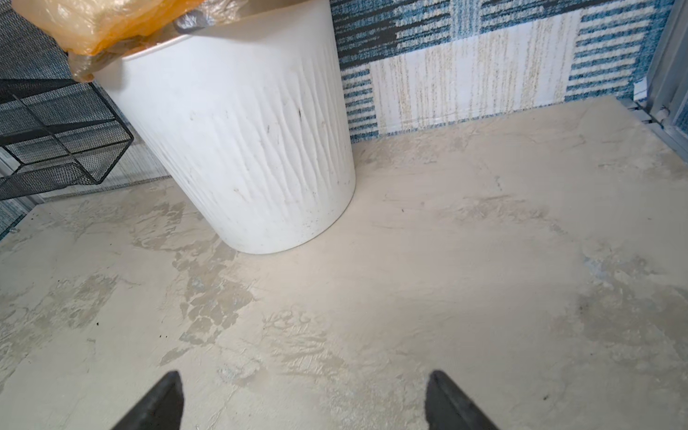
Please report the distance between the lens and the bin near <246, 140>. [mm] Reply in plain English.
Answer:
It's roughly 276 millimetres from the lens.
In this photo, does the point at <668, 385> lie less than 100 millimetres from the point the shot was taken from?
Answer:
no
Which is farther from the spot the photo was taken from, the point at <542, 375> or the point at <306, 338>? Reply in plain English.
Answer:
The point at <306, 338>, I'd say.
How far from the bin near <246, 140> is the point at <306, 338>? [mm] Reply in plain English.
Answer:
Just about 186 millimetres.
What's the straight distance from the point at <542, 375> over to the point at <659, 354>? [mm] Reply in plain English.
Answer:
They're about 77 millimetres apart.
